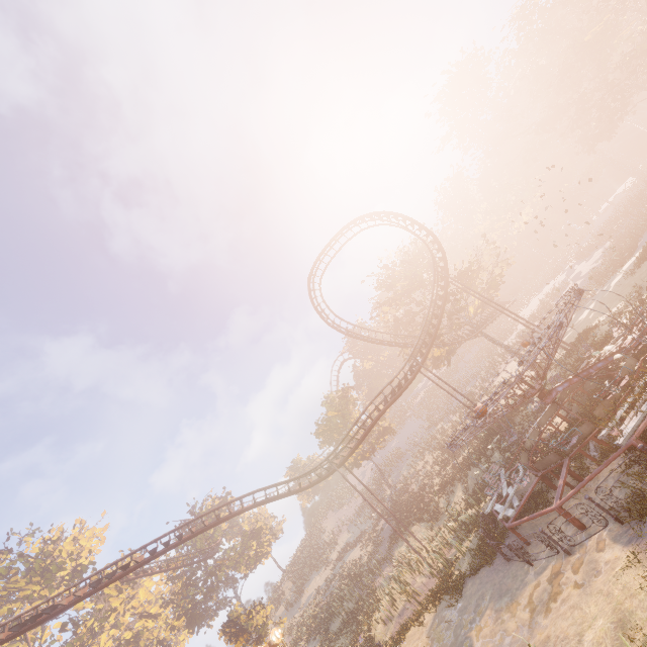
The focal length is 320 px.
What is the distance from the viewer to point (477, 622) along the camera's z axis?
38.4ft

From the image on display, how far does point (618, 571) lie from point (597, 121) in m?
62.6

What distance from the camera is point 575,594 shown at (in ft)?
27.5

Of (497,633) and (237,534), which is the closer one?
(497,633)

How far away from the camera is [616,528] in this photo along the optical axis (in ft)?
29.1

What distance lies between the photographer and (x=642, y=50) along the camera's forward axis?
43.8 metres

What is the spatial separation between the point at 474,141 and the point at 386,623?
8079 cm

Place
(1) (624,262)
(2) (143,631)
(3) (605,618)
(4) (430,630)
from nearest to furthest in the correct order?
(3) (605,618), (4) (430,630), (1) (624,262), (2) (143,631)

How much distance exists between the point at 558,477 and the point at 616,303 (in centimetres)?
1833

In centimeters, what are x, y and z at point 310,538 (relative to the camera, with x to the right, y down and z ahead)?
(-235, 3991, 6009)

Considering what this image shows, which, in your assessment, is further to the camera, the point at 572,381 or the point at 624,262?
the point at 624,262

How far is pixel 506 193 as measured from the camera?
59.8 m

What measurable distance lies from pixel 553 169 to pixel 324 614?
81143 millimetres

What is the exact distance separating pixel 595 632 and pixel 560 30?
75390 mm

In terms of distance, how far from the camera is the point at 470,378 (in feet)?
186

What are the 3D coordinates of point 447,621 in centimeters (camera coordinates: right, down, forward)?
(535, 1286, 1397)

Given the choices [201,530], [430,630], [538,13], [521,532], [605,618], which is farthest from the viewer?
[538,13]

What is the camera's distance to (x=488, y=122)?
70.6 metres

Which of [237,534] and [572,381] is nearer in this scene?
[572,381]

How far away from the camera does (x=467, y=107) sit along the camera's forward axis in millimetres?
64250

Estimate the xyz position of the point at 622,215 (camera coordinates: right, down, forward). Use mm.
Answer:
(40949, -14758, 44344)

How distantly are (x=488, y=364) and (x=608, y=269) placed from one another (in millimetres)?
18780

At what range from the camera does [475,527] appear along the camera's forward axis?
19.0 m
